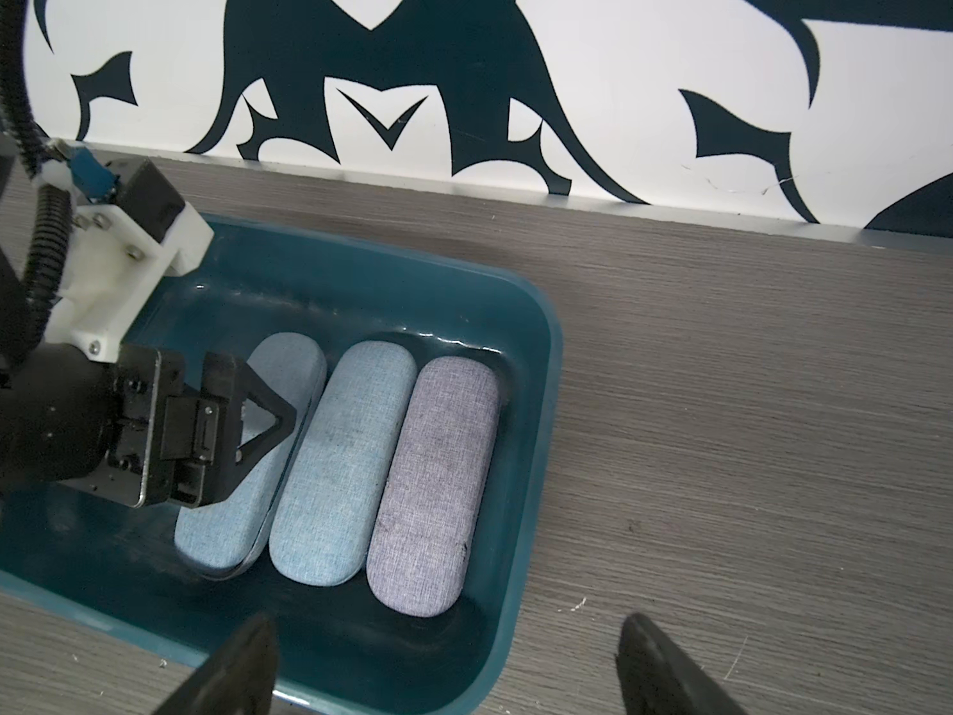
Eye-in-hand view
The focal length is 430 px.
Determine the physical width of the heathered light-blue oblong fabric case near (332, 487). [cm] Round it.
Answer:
6 cm
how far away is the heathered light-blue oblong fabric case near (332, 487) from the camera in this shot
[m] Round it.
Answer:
0.26 m
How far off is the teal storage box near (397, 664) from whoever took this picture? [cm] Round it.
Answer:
25 cm
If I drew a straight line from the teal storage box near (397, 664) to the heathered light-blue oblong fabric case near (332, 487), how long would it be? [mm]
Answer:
102 mm
